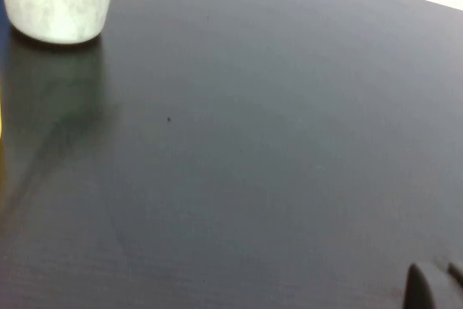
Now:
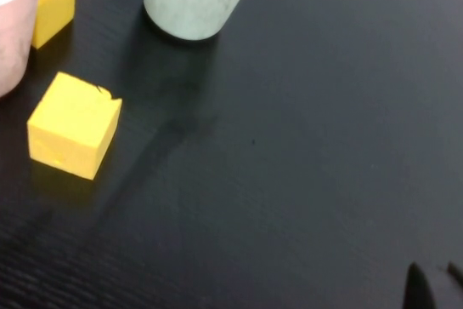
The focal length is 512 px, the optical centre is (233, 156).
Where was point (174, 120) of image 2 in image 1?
[71, 113]
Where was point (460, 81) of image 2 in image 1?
[352, 44]
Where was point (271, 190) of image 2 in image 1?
[202, 159]
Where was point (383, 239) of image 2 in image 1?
[337, 182]
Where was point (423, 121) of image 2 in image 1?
[333, 79]
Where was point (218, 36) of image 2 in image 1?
[101, 40]
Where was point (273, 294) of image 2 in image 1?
[239, 258]
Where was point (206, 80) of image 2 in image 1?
[99, 74]
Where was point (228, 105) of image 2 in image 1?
[130, 92]
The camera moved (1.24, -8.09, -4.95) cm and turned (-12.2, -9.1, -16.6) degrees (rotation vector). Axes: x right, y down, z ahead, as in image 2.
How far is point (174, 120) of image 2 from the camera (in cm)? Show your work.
Match in image 1: (71, 113)
Lens distortion: small
Without the rotation = (71, 113) rotated by (12.2, 9.1, 16.6) degrees = (185, -30)
Shift in y = -30 - 120 = -150 px
Pixels from centre = -30 - 156 = -186 px
Depth = (focal length · move down - pixels from centre · move ahead) / shift = (512 · (-8.09) - (-186) · (-4.95)) / (-150) = (-4142.08 - 920.7) / (-150) = -5062.78 / (-150) = 33.8 cm
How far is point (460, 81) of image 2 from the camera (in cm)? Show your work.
Match in image 1: (352, 44)
Lens distortion: small
Without the rotation = (352, 44) rotated by (12.2, 9.1, 16.6) degrees = (501, -29)
Shift in y = -29 - 81 = -110 px
Pixels from centre = -29 - 156 = -185 px
Depth = (focal length · move down - pixels from centre · move ahead) / shift = (512 · (-8.09) - (-185) · (-4.95)) / (-110) = (-4142.08 - 915.75) / (-110) = -5057.83 / (-110) = 46.0 cm
